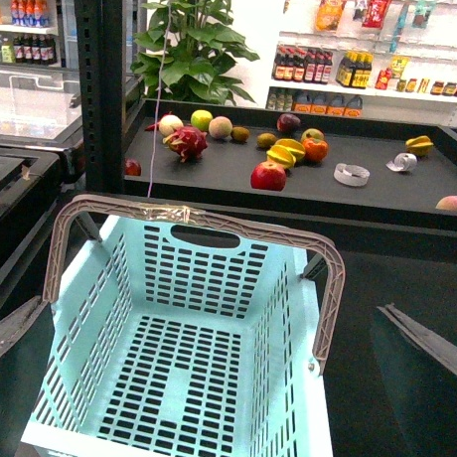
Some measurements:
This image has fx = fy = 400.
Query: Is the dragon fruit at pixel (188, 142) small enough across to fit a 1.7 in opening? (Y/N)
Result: N.
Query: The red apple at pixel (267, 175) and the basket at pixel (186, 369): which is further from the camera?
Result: The red apple.
